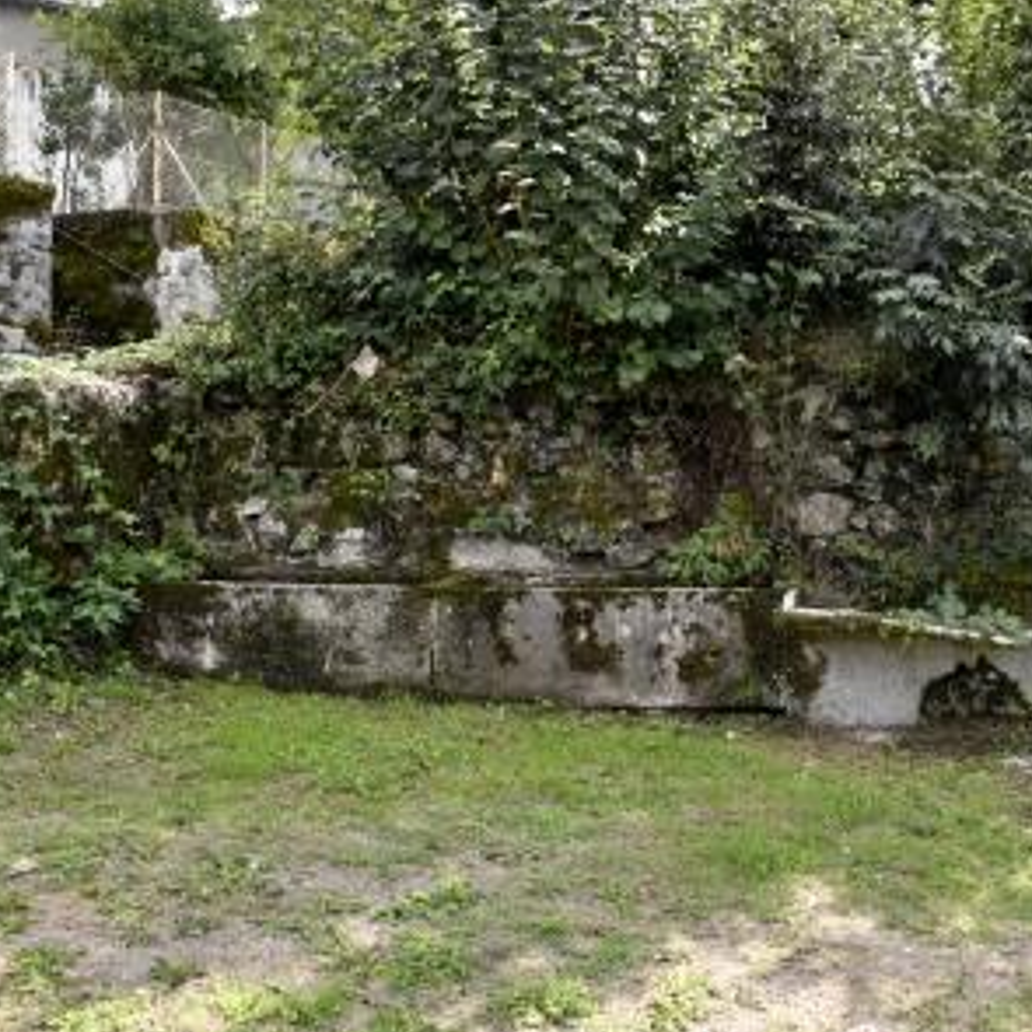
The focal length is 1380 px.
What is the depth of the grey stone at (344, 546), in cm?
639.5
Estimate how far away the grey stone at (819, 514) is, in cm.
645.7
